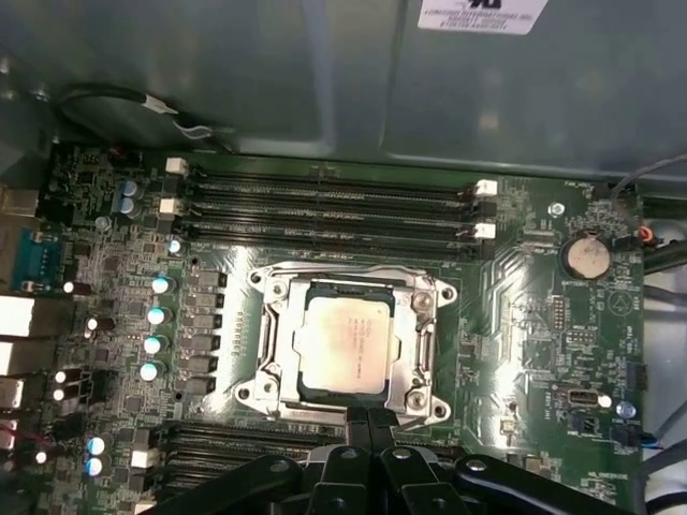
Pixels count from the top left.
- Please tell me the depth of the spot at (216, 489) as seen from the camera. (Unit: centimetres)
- 9.2 centimetres from the camera.
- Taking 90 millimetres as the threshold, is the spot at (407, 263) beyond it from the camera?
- Yes
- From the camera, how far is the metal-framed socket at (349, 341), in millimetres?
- Around 201 millimetres.
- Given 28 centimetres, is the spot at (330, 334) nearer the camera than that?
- Yes
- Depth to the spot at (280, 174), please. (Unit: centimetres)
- 21.8 centimetres or so.
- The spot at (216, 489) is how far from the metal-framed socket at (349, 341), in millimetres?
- It comes to 115 millimetres.
